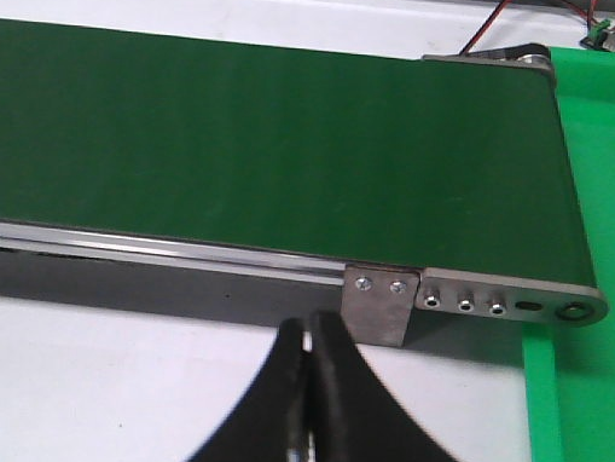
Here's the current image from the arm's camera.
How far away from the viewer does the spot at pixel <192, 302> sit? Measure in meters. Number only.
0.332
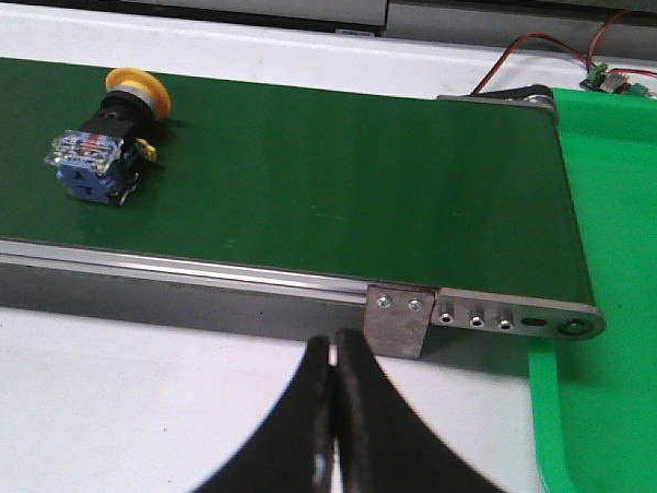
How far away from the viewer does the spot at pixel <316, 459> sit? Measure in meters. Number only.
0.071
